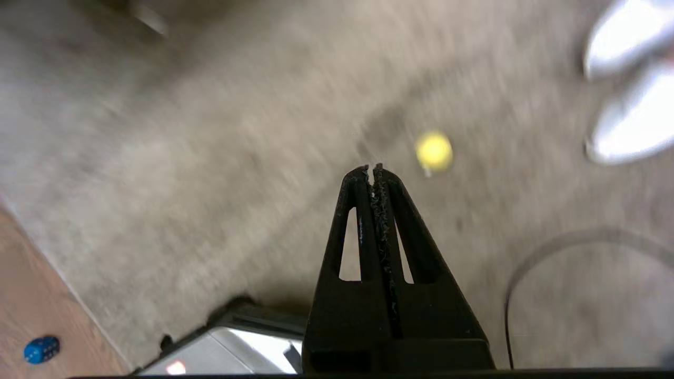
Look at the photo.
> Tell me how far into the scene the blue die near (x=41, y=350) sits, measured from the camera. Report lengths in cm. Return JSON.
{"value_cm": 83.0}
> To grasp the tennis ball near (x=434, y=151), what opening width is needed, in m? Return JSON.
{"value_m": 0.064}
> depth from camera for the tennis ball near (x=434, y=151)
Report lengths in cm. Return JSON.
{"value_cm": 60.8}
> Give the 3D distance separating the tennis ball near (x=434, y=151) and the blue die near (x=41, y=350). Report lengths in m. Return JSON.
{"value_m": 1.038}
